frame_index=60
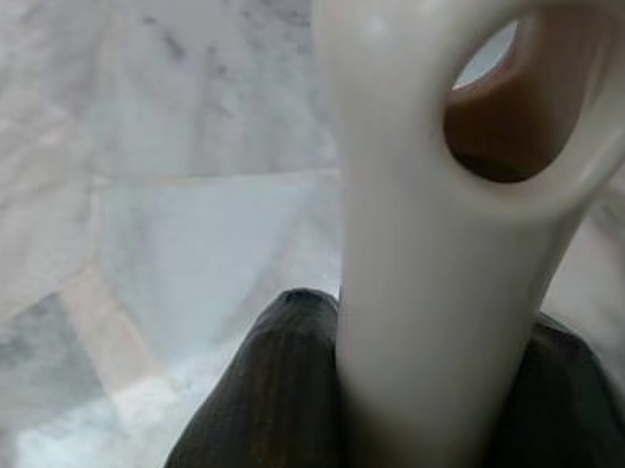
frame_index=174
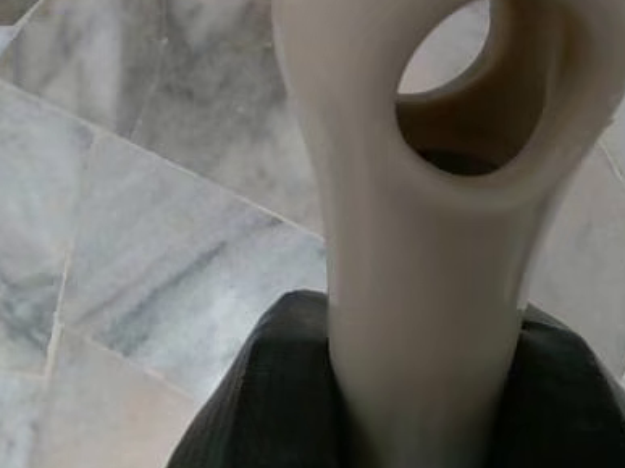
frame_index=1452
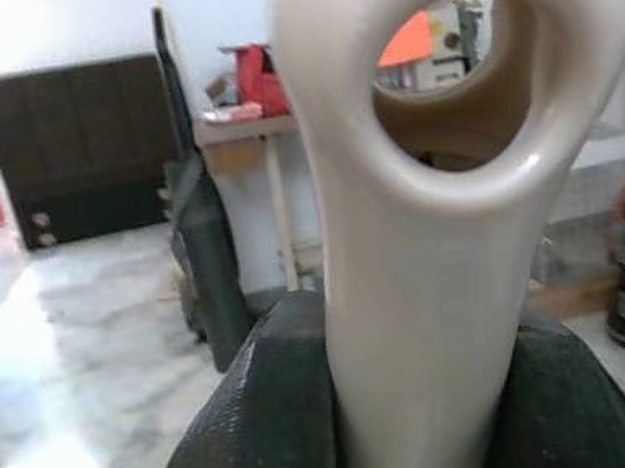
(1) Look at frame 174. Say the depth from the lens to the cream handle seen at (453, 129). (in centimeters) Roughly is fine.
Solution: About 7 centimetres.
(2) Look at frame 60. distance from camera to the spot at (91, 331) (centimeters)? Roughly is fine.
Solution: About 71 centimetres.
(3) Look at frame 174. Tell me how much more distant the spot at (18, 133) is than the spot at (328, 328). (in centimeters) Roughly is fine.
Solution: About 67 centimetres.
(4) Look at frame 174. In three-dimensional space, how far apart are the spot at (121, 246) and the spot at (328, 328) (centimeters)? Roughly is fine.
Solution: About 67 centimetres.
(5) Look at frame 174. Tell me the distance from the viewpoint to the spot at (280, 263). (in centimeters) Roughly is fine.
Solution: About 69 centimetres.
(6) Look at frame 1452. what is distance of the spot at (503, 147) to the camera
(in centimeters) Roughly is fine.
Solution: About 6 centimetres.
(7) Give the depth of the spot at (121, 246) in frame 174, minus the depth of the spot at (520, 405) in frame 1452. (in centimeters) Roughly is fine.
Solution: 64 centimetres.
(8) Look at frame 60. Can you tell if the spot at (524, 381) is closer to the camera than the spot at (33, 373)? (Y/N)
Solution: Y.
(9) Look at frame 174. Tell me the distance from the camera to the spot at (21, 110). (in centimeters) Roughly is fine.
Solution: About 74 centimetres.
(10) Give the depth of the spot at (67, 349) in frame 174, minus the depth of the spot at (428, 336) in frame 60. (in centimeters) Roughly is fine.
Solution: 63 centimetres.
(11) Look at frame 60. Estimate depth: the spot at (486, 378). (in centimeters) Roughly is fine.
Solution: About 7 centimetres.
